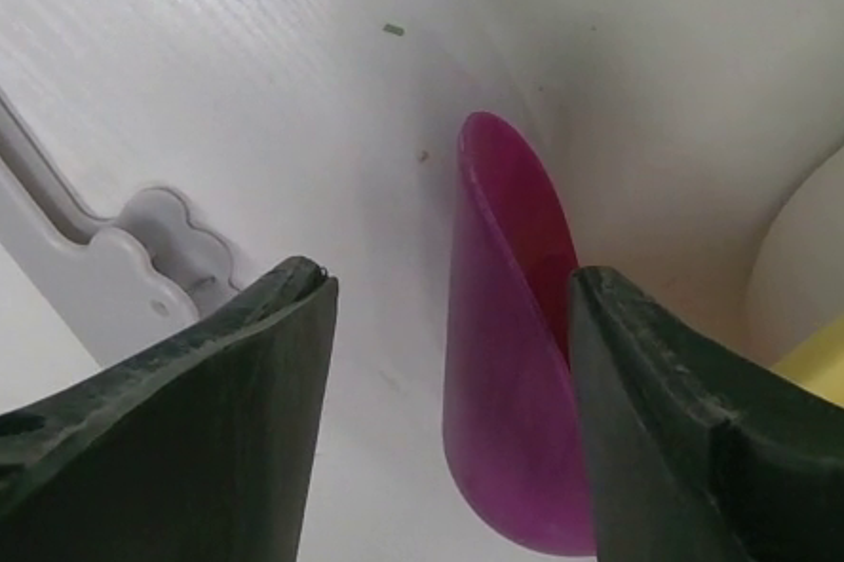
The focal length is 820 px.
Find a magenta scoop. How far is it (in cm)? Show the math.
Pixel: (516, 458)
Edge pixels: (496, 117), (522, 543)
Span in pixels = √((522 - 496)² + (543 - 117)²) = 427 px
Physical span ≈ 9.2 cm
Depth = focal length × physical span / span in pixels = 820 × 9.2 / 427 = 17.7 cm
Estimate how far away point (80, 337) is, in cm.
21.6
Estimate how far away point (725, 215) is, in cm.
21.3
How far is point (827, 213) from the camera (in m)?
0.183
